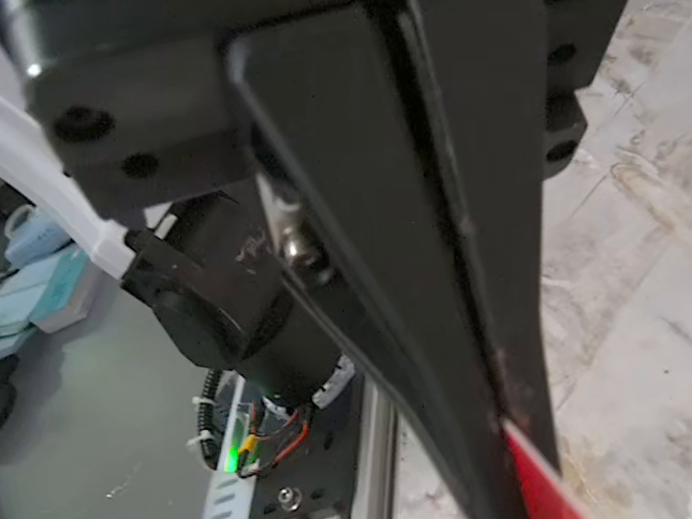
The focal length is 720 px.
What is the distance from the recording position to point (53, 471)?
610 mm

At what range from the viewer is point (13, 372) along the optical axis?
2.477 feet

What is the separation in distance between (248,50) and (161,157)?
0.033m

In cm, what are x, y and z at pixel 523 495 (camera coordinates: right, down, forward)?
(2.6, 3.3, 10.0)

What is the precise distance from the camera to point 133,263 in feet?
1.253

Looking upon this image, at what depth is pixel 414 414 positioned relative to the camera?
12.0cm

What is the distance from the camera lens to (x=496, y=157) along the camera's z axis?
0.340 feet

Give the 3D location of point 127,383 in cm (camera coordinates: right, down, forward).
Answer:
(-17.4, 10.1, 62.9)

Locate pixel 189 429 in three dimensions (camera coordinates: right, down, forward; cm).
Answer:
(-10.8, 11.8, 53.4)

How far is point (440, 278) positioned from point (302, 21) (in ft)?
0.119

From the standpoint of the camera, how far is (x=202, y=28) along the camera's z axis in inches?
4.09

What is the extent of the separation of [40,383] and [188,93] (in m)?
0.673

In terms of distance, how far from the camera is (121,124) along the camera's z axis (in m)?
0.114

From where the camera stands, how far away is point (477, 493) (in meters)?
0.100

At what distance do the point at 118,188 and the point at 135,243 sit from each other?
254 millimetres

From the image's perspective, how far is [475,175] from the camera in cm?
10.3
